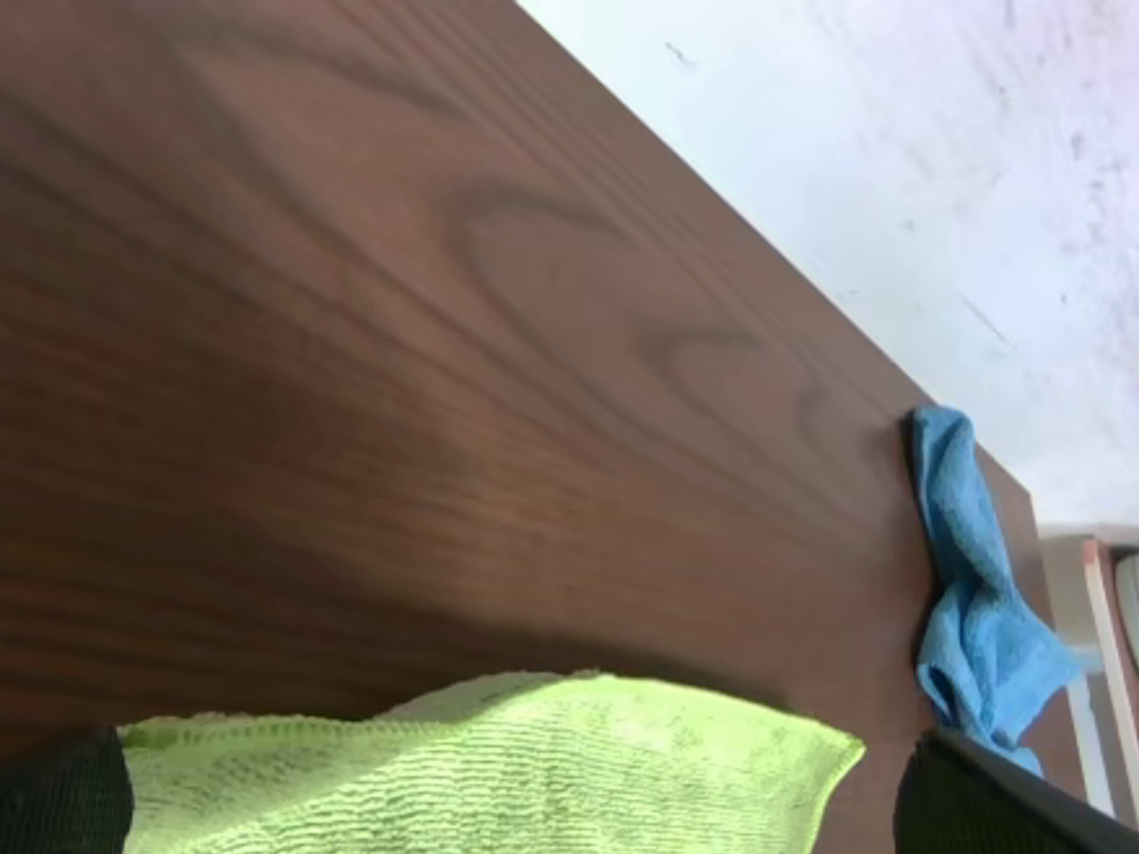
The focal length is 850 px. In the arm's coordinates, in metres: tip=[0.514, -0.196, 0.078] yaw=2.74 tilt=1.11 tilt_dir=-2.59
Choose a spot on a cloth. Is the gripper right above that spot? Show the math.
Cloth: pixel (592, 803)
Spot straight below the gripper: (143, 770)
Offset right in the image ≈ 0.130 m
Offset up in the image ≈ -0.006 m
Image right, in the arm's axes = (cos(yaw), sin(yaw)) = (cos(2.74), sin(2.74)) = (-0.920, 0.391)
Image up, in the arm's axes = (-sin(yaw), cos(yaw)) = (-0.391, -0.920)
Move = offset right × image right + offset up × image up = 0.130 × (-0.920, 0.391) + (-0.006) × (-0.391, -0.920) = (-0.117, 0.056) m
Goal = tip + move = (0.514, -0.196) + (-0.117, 0.056) = (0.397, -0.140) m
Length of the move = √((-0.117)² + 0.056²) = 0.130 m
Lined up (within 0.02 m)? 0.130 ≥ 0.02, so no
